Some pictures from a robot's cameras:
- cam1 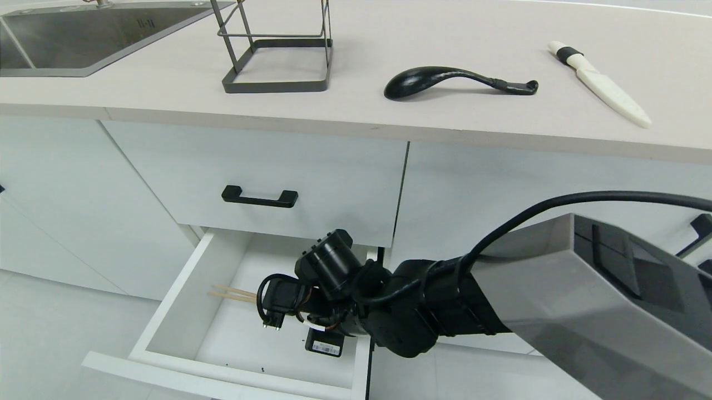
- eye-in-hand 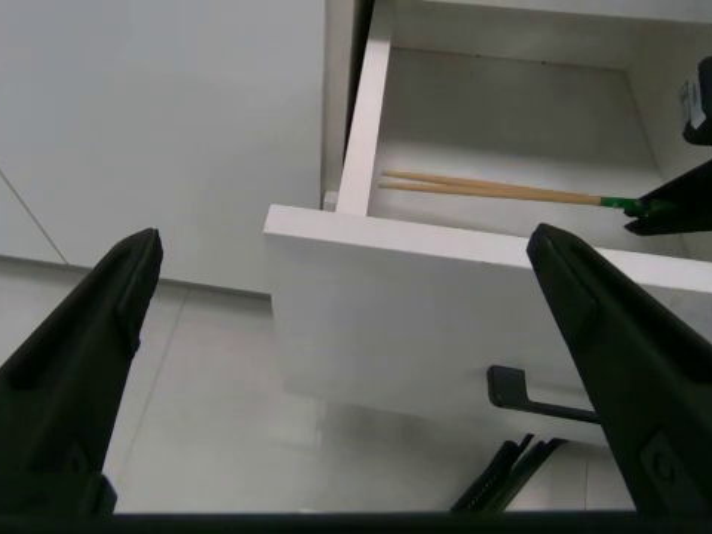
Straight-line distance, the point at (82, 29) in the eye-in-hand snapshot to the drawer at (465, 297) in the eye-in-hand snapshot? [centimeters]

approx 36.3 centimetres

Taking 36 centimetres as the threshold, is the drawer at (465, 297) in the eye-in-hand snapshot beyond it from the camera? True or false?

False.

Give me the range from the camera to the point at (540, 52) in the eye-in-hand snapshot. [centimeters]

The point at (540, 52) in the eye-in-hand snapshot sits about 59.7 centimetres away.

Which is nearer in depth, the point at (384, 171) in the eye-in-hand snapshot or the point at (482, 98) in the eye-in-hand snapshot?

The point at (384, 171) in the eye-in-hand snapshot is closer.

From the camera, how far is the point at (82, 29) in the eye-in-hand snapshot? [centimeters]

Approximately 36.8 centimetres.

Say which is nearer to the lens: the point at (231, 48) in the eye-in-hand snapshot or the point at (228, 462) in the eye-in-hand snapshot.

Should be the point at (231, 48) in the eye-in-hand snapshot.

